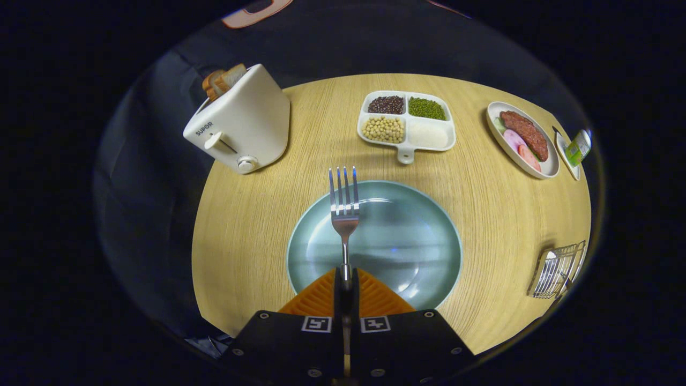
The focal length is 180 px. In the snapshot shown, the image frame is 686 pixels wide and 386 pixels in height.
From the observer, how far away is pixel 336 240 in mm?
220

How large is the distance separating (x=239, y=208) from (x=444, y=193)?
357mm

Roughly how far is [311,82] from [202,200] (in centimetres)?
50.8

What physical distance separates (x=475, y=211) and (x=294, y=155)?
319 millimetres

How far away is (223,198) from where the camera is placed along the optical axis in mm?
325

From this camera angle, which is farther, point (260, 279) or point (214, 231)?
point (214, 231)

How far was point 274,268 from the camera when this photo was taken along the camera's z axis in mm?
235

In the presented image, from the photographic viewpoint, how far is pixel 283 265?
23.2 centimetres

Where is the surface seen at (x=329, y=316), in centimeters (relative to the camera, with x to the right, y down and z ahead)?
(-1.0, 7.1, 7.4)

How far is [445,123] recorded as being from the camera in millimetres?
237

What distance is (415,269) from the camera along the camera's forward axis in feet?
0.604

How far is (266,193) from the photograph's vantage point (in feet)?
0.964

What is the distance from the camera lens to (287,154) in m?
0.316

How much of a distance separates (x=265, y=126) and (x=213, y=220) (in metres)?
0.264

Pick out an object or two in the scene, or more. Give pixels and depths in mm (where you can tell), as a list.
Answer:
- fork [344,212]
- white toaster [241,126]: 197 mm
- plate [418,214]: 202 mm
- white divided tray [405,144]: 236 mm
- round light wooden table [256,214]: 282 mm
- wire cutlery holder [557,270]

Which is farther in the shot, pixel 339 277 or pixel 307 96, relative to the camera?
pixel 307 96

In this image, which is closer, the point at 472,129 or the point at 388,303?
the point at 388,303

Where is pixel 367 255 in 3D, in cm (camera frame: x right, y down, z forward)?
(2.5, 7.9, 20.5)
